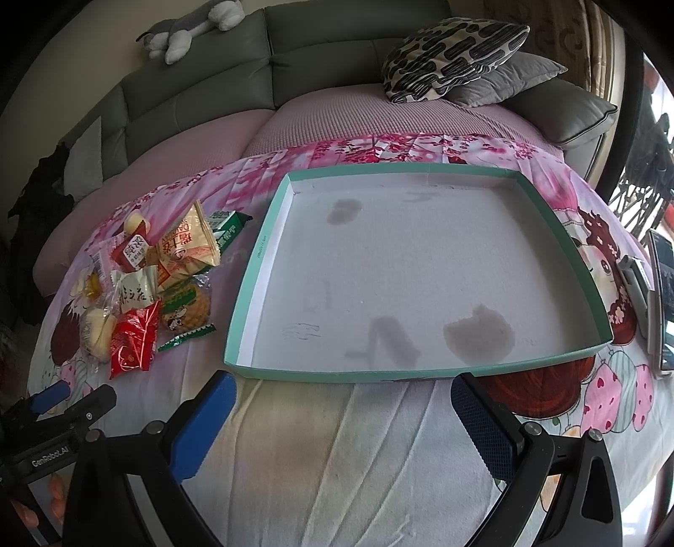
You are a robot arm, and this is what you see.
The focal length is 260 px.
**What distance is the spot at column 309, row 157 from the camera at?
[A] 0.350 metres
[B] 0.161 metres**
[A] 0.350 metres

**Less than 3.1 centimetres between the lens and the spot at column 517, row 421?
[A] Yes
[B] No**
[B] No

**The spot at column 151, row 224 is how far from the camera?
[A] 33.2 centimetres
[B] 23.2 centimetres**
[A] 33.2 centimetres

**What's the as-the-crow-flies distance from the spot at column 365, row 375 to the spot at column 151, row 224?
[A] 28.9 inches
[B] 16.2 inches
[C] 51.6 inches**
[B] 16.2 inches

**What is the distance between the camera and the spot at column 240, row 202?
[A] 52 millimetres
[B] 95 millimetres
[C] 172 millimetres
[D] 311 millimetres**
[D] 311 millimetres

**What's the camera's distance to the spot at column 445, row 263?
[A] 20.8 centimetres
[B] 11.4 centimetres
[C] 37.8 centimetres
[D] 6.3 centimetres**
[A] 20.8 centimetres

